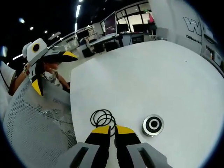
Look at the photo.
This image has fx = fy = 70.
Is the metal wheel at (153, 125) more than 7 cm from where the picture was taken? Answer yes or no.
Yes
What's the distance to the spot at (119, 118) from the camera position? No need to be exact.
Approximately 15 cm.
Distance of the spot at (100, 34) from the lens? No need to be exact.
Estimated at 409 cm.
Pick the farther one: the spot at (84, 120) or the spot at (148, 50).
The spot at (148, 50) is more distant.
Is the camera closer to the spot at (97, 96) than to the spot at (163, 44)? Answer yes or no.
Yes
